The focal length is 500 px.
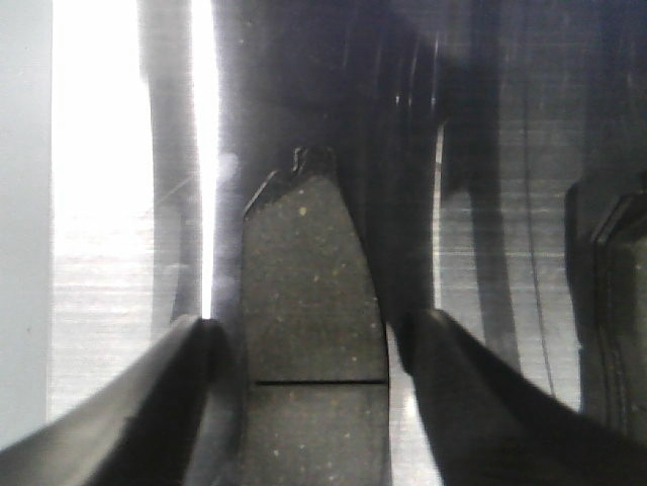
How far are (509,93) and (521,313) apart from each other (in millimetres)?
57

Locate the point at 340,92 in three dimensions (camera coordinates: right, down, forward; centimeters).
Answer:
(0.7, -3.4, 13.1)

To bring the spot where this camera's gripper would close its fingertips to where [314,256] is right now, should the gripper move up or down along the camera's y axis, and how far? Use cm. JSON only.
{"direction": "up", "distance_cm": 2.1}

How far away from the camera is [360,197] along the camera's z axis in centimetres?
12.9

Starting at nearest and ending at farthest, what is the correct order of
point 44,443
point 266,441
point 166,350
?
1. point 44,443
2. point 166,350
3. point 266,441

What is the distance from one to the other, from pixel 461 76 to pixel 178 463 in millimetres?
111

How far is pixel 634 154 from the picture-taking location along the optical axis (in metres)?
0.129

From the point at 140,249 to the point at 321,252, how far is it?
0.047m

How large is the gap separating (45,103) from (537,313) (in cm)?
13.8

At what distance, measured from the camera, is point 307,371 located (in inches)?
4.68

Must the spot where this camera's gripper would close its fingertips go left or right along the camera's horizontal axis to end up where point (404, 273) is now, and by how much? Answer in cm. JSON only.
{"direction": "right", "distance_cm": 2.4}

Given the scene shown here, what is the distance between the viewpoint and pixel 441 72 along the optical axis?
0.428 feet

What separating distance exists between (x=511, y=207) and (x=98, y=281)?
0.353 feet

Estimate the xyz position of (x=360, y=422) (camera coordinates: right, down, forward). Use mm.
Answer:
(12, 48, 118)

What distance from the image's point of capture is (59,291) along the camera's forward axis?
129mm

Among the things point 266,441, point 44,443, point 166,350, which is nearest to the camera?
point 44,443

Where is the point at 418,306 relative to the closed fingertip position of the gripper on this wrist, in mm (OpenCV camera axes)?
(27, -8, 7)

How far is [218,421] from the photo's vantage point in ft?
0.416

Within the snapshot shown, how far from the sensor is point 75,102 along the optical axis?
0.427ft

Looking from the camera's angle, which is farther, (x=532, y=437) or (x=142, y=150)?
(x=142, y=150)

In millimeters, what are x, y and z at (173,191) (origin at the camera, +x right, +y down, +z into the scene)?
(-36, -8, 129)

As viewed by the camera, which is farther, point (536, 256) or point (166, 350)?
point (536, 256)

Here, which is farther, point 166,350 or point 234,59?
point 234,59

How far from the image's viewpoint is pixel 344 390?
11.9 cm

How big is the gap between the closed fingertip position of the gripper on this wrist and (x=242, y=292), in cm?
2.2

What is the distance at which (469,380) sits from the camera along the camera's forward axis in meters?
0.087

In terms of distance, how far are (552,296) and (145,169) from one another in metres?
0.109
